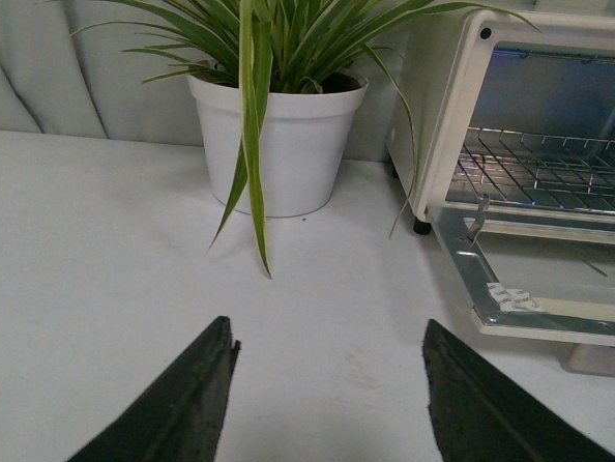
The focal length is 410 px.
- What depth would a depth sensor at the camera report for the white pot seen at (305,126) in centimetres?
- 36.6 centimeters
